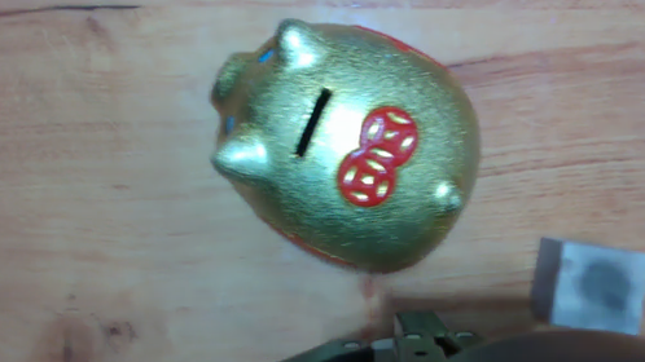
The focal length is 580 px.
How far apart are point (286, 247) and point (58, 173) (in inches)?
6.80

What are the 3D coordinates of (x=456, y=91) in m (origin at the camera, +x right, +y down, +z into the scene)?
(0.071, -0.047, 0.311)

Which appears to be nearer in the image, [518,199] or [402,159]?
[402,159]

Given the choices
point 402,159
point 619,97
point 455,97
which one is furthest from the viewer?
point 619,97

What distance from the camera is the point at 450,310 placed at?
15.81 inches

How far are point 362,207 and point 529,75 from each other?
0.18 metres

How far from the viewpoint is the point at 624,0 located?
393 mm

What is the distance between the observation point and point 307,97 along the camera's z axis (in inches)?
11.45

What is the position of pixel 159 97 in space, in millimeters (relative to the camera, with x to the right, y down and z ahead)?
(-115, -59, 416)

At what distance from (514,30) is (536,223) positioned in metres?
0.13

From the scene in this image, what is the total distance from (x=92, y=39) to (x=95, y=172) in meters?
0.10

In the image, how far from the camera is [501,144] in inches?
15.71

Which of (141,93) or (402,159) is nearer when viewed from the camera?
(402,159)

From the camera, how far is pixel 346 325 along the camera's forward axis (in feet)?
1.33

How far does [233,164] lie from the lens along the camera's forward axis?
0.30 metres

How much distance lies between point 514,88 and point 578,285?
5.34 inches

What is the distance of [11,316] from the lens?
0.42 m

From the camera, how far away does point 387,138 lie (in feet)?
0.93

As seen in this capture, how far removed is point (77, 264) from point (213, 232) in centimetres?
10.2

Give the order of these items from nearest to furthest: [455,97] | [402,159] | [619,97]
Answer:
[402,159], [455,97], [619,97]

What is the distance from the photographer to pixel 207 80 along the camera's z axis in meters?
0.41

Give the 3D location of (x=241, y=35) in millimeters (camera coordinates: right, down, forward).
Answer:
(-57, -102, 412)

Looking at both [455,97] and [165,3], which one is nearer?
[455,97]
